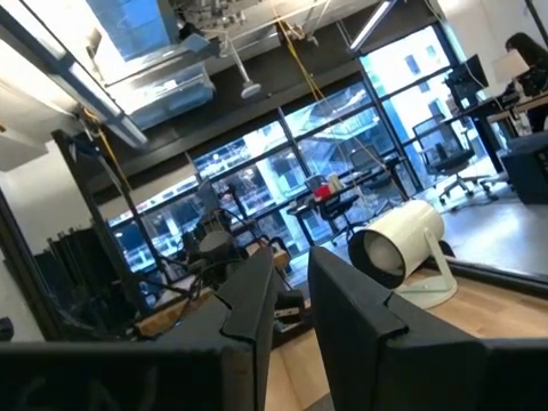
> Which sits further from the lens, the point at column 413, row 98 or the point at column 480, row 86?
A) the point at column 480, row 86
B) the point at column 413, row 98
B)
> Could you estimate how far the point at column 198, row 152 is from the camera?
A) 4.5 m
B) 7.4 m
A)
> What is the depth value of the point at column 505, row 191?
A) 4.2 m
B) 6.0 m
A)
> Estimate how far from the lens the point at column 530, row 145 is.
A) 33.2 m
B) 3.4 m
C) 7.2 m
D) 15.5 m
B)
